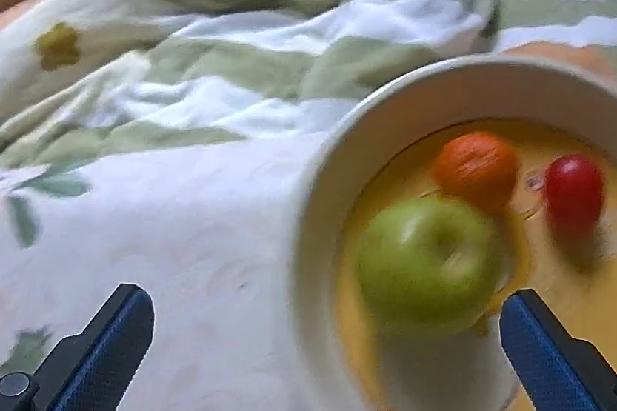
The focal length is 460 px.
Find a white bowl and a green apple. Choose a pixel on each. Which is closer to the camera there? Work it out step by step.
White bowl: at (324, 304), depth ~ 17.3 cm
Green apple: at (427, 264), depth ~ 13.9 cm
Compare the depths: 13.9 < 17.3
Closer to the camera: green apple
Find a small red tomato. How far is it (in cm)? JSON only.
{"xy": [572, 194], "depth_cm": 17.1}
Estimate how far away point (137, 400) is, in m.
0.17
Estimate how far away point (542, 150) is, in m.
0.20
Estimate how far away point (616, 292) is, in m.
0.17
